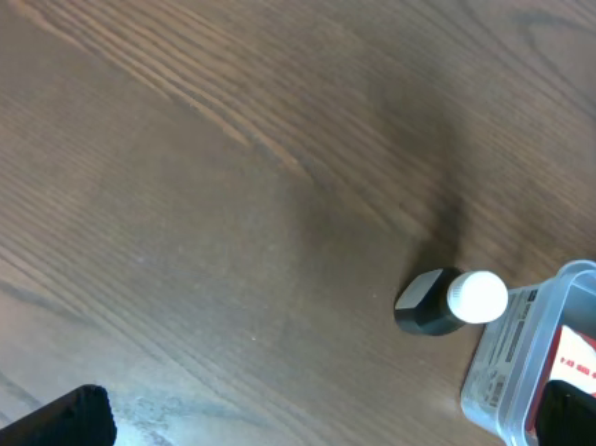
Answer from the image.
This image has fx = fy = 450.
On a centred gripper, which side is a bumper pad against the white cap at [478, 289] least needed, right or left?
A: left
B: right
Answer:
A
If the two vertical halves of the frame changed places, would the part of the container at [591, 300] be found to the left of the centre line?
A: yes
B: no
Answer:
A
